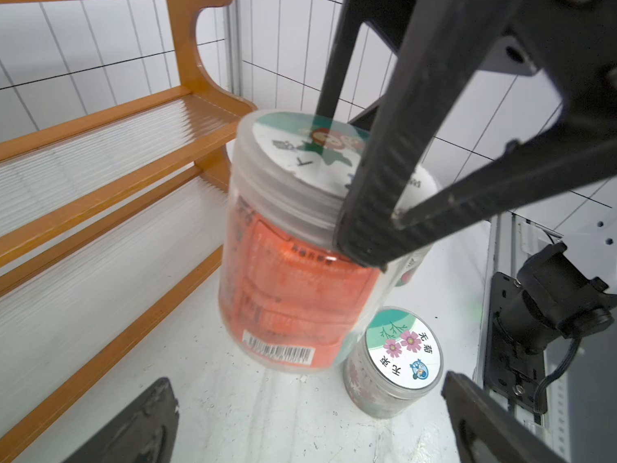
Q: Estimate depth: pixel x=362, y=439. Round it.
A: That's 29 cm.
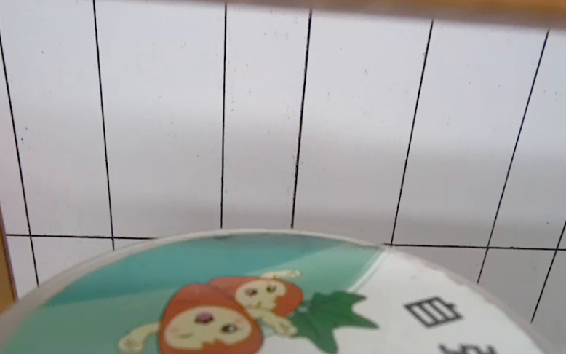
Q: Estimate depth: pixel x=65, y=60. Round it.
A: That's 31 cm.
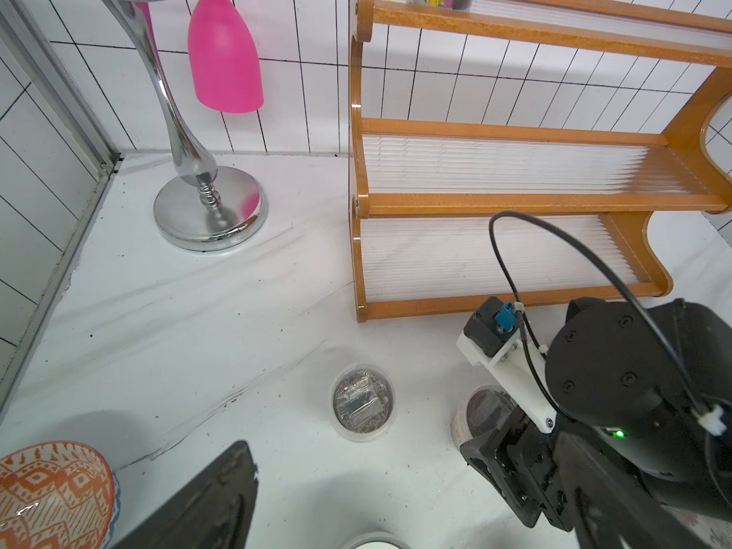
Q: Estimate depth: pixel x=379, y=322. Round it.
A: That's 40 cm.
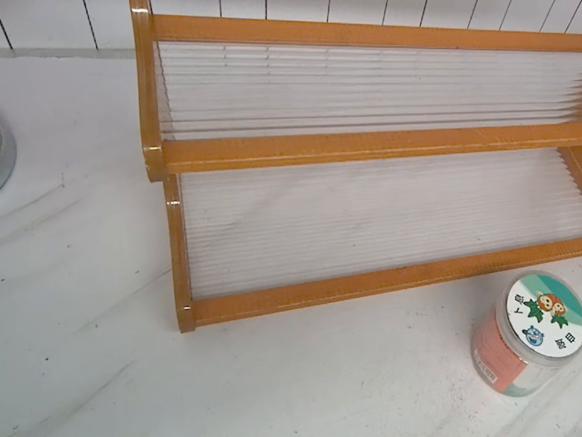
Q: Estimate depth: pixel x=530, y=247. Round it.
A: That's 51 cm.
